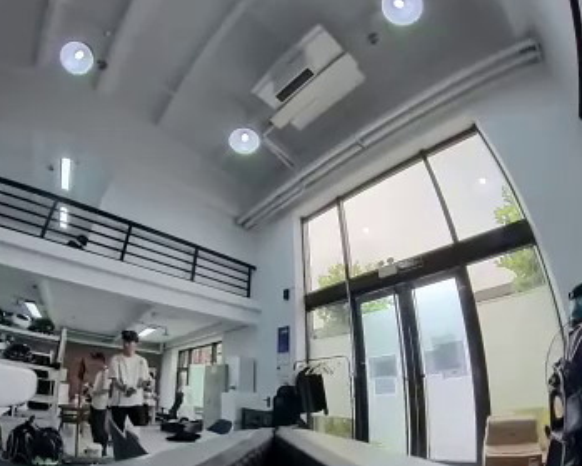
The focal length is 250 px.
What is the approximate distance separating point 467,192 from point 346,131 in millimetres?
2376

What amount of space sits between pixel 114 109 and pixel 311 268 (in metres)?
5.08

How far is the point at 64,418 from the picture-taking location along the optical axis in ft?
9.51

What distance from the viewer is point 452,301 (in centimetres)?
276.8

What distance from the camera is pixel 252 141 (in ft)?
14.11

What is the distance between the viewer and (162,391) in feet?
18.23

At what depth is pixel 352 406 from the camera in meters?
2.90

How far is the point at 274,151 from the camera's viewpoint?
4.80 meters

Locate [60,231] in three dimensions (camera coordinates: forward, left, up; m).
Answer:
(3.131, 3.544, 0.248)

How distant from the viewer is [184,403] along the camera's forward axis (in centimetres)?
529.0

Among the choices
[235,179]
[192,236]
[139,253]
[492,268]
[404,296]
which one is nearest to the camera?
[492,268]

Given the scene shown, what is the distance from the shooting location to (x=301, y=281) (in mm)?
4493

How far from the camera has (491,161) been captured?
312.4 cm

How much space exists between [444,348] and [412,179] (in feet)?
8.44

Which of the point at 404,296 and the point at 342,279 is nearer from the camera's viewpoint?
the point at 404,296

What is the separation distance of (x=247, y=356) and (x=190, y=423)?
3.05 m

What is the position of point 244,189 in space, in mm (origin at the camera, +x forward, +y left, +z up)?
(6127, 1102, 1058)

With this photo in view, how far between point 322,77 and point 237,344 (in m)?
5.00

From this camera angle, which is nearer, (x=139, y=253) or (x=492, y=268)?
(x=492, y=268)

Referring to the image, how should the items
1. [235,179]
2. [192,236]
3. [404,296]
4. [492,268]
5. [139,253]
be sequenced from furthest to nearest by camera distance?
[235,179] > [192,236] > [139,253] > [404,296] > [492,268]

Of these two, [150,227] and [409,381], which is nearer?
[409,381]

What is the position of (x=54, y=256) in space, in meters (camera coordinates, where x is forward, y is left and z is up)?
(2.668, 3.222, -0.113)

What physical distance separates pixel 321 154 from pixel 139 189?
3.44 meters
